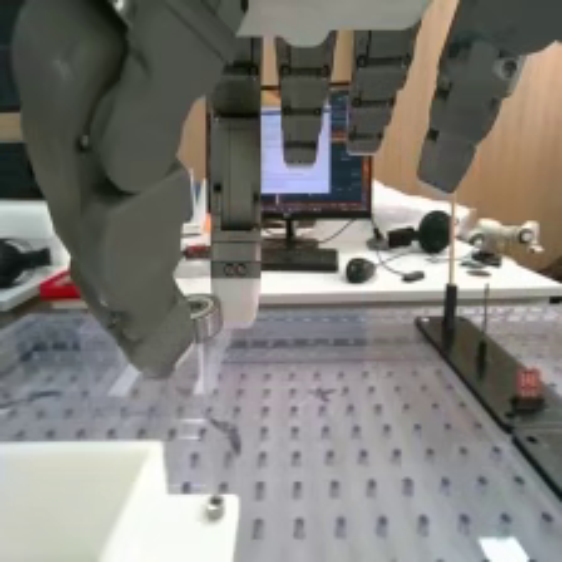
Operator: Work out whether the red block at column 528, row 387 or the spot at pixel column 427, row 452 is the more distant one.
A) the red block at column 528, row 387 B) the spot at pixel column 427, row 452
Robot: A
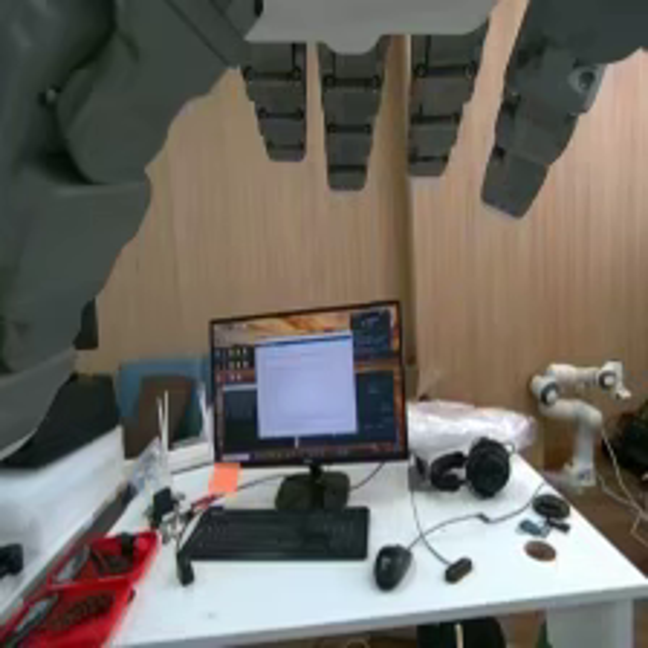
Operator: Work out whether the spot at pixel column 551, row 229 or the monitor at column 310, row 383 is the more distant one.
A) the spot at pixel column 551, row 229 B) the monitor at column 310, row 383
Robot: A
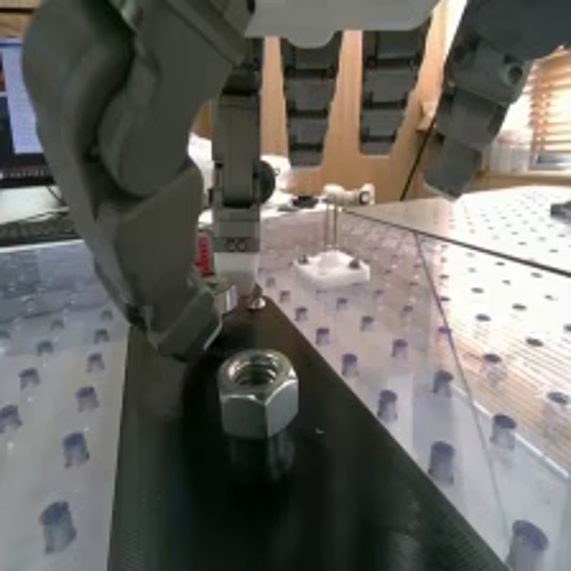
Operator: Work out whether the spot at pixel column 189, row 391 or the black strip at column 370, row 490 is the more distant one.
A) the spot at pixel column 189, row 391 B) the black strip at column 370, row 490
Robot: A
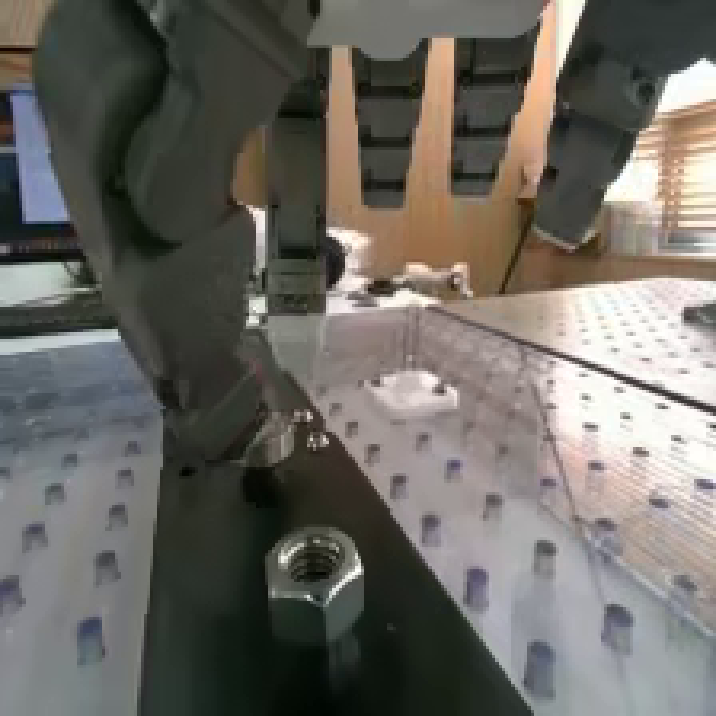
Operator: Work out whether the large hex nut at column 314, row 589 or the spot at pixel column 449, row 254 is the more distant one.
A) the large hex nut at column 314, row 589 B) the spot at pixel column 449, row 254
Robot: B
